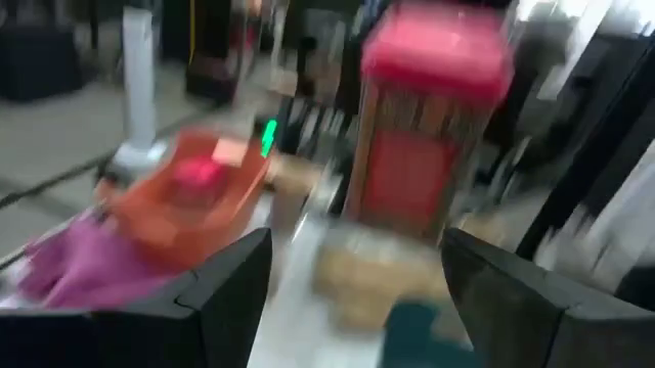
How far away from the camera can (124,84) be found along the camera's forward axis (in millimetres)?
2114

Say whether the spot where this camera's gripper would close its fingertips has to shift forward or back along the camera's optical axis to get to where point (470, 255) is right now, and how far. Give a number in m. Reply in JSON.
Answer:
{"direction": "back", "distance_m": 0.022}

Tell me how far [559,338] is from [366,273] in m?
0.511

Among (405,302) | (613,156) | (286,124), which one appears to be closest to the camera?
(405,302)

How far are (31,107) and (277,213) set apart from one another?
3.294m

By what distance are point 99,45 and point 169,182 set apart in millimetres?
4370

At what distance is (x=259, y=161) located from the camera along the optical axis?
62.5 cm

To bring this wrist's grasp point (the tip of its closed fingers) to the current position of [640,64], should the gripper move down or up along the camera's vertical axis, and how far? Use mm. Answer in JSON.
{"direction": "up", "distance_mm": 195}

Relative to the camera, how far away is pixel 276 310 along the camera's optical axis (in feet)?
1.543

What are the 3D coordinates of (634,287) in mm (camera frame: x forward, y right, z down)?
(664, 615, 204)

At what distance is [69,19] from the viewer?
352.5 cm

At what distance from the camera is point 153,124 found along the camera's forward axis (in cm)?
232.7

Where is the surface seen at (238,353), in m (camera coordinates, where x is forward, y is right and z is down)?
(0.080, -0.022, 0.040)

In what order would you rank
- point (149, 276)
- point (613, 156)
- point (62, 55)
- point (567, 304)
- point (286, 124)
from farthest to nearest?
point (62, 55)
point (286, 124)
point (613, 156)
point (149, 276)
point (567, 304)

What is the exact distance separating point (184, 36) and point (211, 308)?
4.235 m

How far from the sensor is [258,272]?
9.1cm

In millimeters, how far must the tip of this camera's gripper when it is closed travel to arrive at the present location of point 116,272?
390

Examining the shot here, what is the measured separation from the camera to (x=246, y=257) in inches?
3.25

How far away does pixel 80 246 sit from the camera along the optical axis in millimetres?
389

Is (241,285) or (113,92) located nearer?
(241,285)

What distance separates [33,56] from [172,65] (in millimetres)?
1326

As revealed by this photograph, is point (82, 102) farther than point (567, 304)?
Yes

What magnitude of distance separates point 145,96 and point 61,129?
0.957m

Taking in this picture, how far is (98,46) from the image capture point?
3.833m

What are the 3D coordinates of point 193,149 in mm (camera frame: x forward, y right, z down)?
(628, -257, -71)

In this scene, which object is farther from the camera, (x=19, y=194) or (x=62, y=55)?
(x=62, y=55)

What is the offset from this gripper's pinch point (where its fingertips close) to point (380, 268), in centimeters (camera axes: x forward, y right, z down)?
(46.5, 7.7, 12.2)
